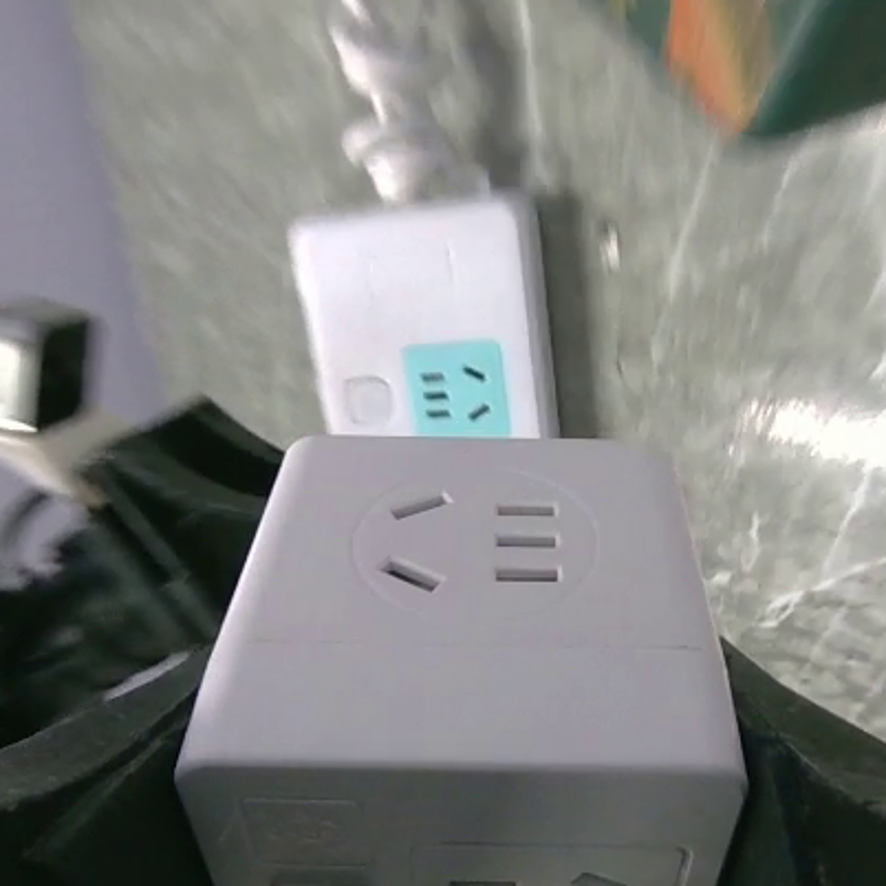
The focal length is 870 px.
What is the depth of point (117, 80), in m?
0.55
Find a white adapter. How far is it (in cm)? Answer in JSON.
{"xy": [461, 768], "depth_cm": 8.5}
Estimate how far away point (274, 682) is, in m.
0.09
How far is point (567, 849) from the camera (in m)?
0.09
